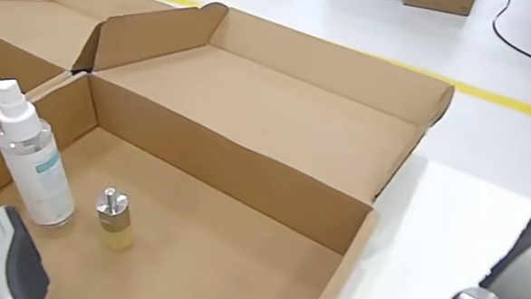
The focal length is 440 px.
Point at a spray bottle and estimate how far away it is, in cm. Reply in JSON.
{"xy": [33, 164], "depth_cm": 33.3}
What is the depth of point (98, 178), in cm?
42.9
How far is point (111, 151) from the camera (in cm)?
45.7
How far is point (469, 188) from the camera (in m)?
0.455
